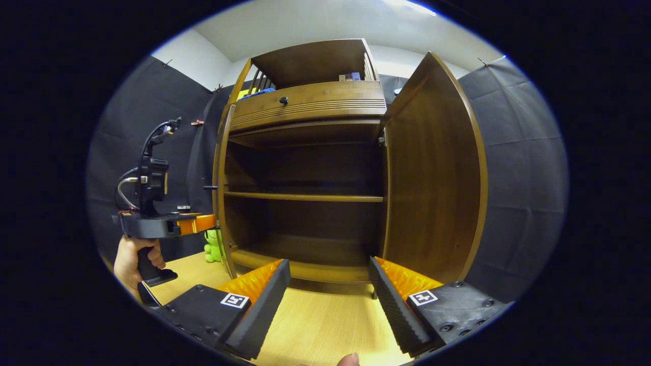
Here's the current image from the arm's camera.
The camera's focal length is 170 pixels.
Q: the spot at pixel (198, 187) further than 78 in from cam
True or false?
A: false
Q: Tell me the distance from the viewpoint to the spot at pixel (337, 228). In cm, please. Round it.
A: The z-distance from the camera to the spot at pixel (337, 228) is 72 cm.
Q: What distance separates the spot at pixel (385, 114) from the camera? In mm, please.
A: The spot at pixel (385, 114) sits 317 mm from the camera.
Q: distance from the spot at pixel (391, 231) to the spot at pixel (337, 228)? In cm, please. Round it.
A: The direct distance between the spot at pixel (391, 231) and the spot at pixel (337, 228) works out to 43 cm.
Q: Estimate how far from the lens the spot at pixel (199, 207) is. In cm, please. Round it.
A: From where the picture was taken, the spot at pixel (199, 207) is about 86 cm away.
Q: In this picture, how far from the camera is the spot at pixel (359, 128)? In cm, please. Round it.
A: The camera sees the spot at pixel (359, 128) at a depth of 43 cm.
